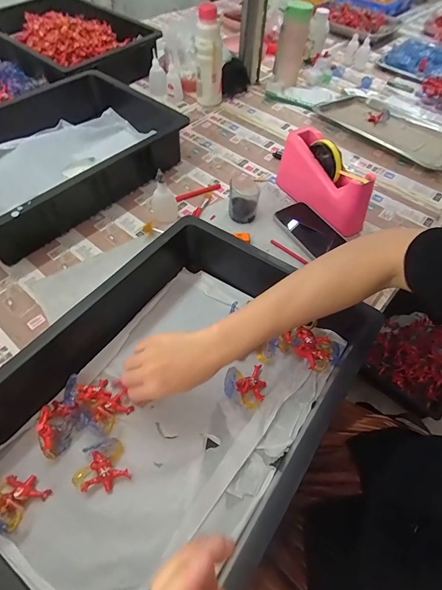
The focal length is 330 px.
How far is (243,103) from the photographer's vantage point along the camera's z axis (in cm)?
88.3

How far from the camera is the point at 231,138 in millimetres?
793

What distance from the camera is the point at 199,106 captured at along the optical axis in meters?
0.87

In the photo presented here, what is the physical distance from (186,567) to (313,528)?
345 millimetres

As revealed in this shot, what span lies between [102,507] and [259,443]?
0.18 meters

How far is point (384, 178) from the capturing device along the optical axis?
701 millimetres

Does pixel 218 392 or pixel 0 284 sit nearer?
pixel 218 392

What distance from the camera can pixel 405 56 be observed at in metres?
1.07

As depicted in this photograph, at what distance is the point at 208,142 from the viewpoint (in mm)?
786

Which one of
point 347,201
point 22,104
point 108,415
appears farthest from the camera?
point 22,104

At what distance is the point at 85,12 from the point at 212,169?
0.79m

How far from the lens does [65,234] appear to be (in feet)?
1.98

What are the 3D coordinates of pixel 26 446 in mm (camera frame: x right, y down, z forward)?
(-225, 176, 387)

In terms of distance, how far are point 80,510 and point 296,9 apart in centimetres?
109.2

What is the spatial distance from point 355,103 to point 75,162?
741 mm

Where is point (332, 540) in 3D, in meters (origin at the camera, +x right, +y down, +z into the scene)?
(0.135, 0.296, 0.398)

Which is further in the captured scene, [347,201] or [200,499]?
[347,201]

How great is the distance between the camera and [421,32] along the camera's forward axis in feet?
3.87

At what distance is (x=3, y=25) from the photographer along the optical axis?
1086 millimetres

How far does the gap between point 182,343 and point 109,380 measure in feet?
0.47

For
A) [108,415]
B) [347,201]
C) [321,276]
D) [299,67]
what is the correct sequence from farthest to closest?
[299,67], [347,201], [108,415], [321,276]

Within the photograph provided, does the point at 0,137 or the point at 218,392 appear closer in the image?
the point at 218,392

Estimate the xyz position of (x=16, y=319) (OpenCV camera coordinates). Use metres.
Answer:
(-0.302, 0.037, 0.496)
